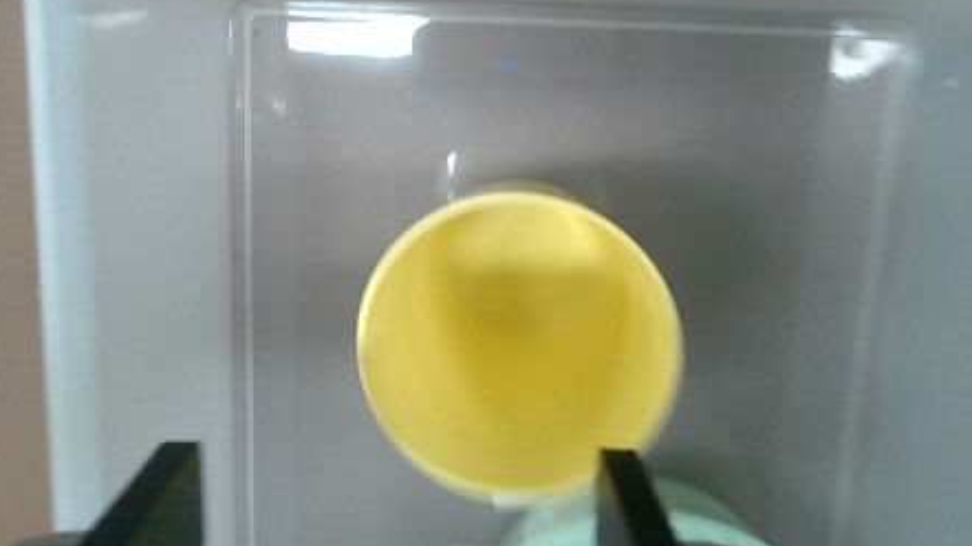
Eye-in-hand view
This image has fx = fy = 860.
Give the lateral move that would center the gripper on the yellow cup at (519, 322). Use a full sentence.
With respect to the gripper tips, the lateral displacement of the yellow cup at (519, 322) is 32 mm right.

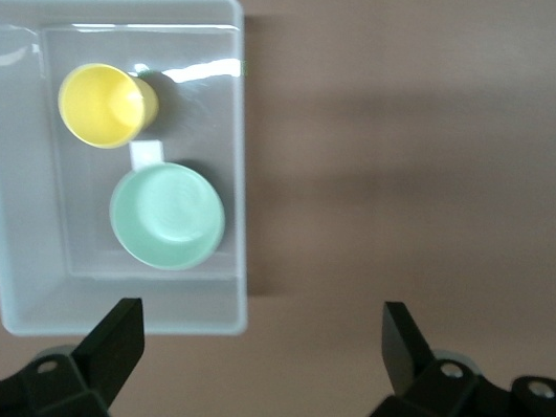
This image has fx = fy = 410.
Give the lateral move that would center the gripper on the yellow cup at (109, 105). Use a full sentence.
With respect to the gripper tips, the lateral displacement of the yellow cup at (109, 105) is 189 mm left.

